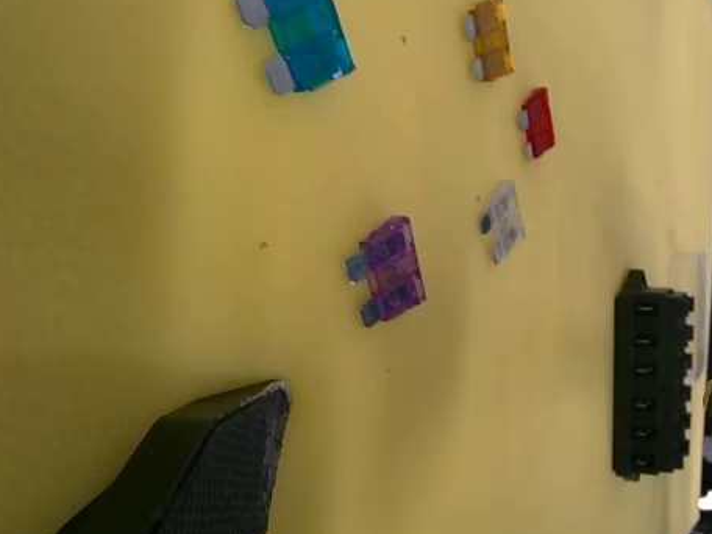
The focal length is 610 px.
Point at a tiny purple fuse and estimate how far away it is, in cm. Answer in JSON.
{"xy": [386, 261], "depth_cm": 11.7}
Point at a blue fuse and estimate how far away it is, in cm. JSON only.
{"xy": [295, 10], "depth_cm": 9.4}
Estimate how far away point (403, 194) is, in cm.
12.9
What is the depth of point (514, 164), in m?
0.181
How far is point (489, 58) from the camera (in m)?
0.157
